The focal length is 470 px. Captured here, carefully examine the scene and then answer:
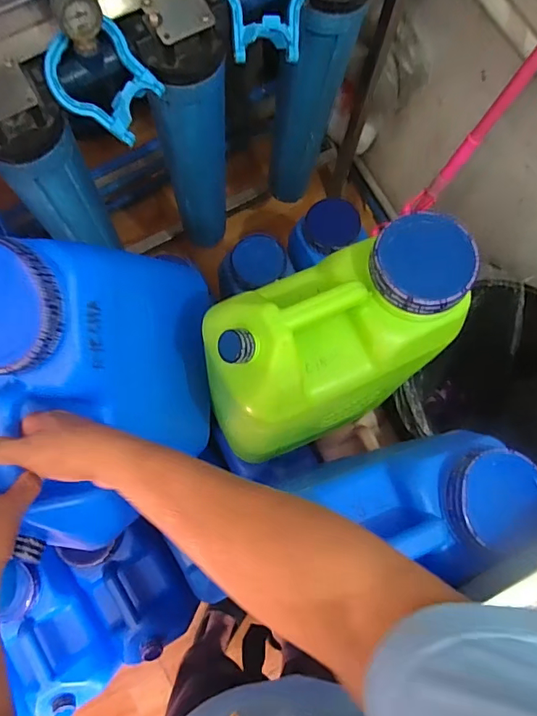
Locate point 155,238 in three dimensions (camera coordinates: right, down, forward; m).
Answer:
(-0.306, -0.316, 1.282)

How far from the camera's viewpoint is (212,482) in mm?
307

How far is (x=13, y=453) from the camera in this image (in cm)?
35.3

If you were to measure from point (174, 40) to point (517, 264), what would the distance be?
2.895ft

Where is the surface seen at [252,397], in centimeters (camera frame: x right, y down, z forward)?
(-1.9, 4.7, 53.1)

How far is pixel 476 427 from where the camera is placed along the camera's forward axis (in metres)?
1.05

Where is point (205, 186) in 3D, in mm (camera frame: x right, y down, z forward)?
(-125, -334, 953)

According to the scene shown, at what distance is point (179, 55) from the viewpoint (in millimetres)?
665

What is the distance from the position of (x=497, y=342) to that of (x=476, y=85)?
526mm

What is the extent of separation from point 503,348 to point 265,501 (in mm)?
855

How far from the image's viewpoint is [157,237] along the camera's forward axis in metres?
1.28

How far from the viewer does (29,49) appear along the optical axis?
2.049 feet

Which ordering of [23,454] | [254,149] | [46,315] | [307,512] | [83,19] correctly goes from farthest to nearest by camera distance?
[254,149], [83,19], [46,315], [23,454], [307,512]

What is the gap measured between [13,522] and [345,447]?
0.69m

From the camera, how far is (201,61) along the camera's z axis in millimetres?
684

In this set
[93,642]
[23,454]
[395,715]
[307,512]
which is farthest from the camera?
[93,642]

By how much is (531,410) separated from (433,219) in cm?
58.0

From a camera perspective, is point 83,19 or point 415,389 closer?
point 83,19

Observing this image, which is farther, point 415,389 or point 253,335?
point 415,389

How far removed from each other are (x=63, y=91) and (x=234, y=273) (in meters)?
0.48

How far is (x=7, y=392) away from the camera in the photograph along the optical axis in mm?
427

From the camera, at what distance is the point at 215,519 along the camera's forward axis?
0.30 metres

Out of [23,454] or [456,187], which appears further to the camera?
[456,187]
